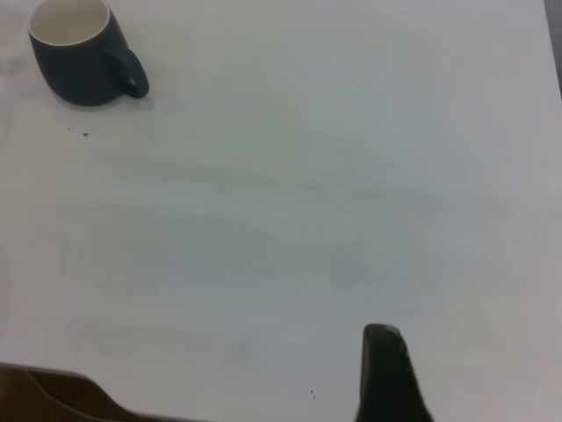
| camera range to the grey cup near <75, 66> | 53cm |
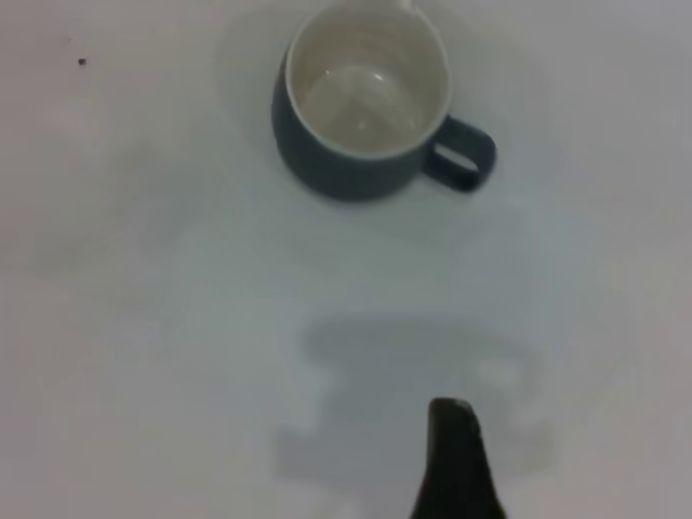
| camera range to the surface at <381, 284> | 39cm |
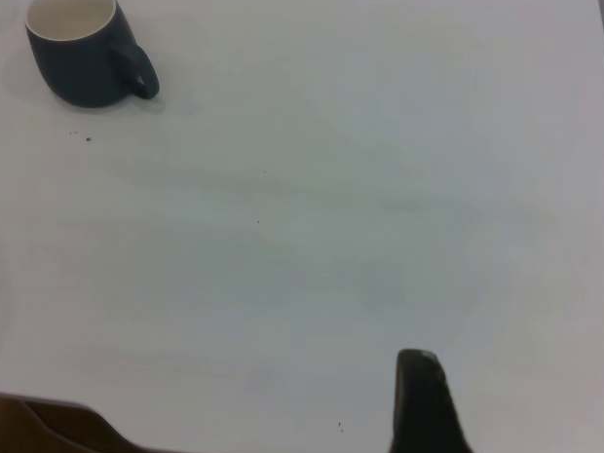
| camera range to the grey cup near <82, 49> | 52cm |
